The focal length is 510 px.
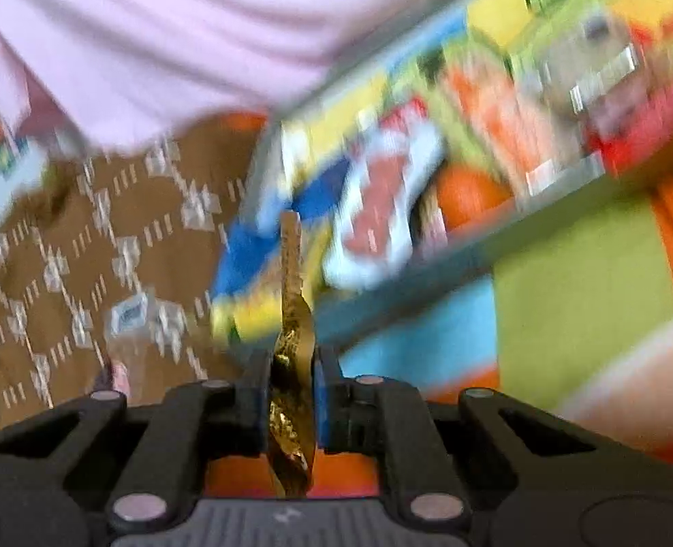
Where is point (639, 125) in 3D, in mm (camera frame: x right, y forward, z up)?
(114, 158, 52)

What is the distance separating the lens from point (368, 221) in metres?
0.26

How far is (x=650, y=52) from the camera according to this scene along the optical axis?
158mm

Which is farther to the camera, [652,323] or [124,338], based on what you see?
[124,338]

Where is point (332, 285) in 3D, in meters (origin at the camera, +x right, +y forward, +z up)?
(-0.002, 0.273, -0.006)

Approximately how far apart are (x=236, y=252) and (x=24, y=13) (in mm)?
440

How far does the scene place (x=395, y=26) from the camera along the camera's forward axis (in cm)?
37.8

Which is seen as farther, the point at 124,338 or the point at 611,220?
the point at 124,338

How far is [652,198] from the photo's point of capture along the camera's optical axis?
17.9 cm

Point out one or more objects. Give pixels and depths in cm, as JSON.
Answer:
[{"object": "striped multicolour cloth", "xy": [579, 284], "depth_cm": 19.0}, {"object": "crinkled gold foil snack packet", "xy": [291, 366], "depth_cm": 12.7}, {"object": "tray", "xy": [490, 236], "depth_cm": 20.5}]

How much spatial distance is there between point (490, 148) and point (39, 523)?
0.729 ft

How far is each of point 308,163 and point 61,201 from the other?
25.2cm

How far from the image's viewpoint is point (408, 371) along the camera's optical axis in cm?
23.6

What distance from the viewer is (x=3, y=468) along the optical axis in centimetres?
5.7

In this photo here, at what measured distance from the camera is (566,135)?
19.4 cm

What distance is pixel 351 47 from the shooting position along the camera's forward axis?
1.345 feet

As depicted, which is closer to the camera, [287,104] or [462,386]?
[462,386]

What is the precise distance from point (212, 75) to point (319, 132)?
0.13 meters
